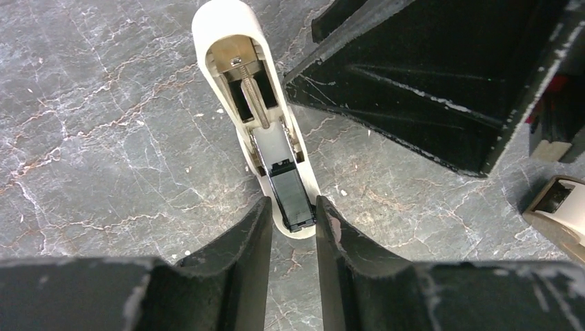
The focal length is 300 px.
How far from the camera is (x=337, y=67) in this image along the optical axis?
0.329ft

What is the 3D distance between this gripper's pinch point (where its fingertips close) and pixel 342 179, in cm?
3.1

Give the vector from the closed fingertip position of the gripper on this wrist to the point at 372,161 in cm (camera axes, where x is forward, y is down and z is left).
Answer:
(1.2, -2.1, -4.3)

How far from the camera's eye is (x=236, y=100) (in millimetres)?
122

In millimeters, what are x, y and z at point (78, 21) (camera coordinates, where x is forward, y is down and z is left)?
(144, -71, 107)

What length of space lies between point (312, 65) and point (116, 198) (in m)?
0.123

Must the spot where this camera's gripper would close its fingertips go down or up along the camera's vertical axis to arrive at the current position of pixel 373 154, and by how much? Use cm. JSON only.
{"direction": "up", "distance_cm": 2.5}

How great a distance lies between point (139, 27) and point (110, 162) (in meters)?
0.070

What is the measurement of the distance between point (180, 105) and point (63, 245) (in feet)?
0.314

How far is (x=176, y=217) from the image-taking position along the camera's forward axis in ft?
0.514

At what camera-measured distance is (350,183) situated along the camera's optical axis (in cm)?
16.1

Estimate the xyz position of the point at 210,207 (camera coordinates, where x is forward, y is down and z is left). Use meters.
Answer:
(0.157, 0.022, 0.046)

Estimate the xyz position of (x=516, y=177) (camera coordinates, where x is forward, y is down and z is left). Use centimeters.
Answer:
(16.7, 0.6, -12.4)

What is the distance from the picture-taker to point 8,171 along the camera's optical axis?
0.489 ft

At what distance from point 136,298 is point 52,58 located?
6.61 inches

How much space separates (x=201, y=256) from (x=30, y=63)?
0.145m

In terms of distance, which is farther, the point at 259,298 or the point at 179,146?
the point at 179,146

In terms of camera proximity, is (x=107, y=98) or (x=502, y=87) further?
(x=107, y=98)

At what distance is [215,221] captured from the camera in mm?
158

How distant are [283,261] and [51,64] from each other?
0.154m

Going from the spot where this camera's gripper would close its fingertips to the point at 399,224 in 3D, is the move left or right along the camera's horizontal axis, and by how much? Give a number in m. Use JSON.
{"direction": "right", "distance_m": 0.059}

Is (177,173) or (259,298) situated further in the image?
(177,173)

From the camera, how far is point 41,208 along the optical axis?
15.2 cm

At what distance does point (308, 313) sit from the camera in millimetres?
167

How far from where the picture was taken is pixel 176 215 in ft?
0.514
